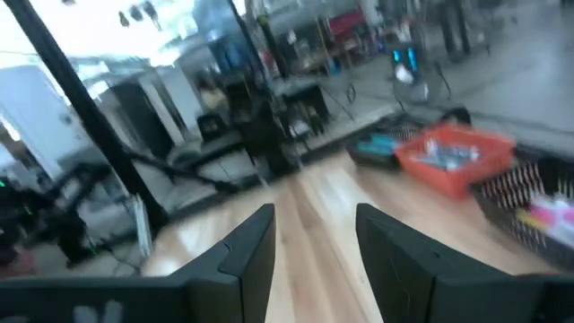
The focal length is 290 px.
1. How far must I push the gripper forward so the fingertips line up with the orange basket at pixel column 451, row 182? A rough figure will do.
28 centimetres
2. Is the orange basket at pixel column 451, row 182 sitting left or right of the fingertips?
Right
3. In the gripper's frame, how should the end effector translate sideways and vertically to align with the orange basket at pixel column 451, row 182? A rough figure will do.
Right by 22 centimetres, then down by 11 centimetres
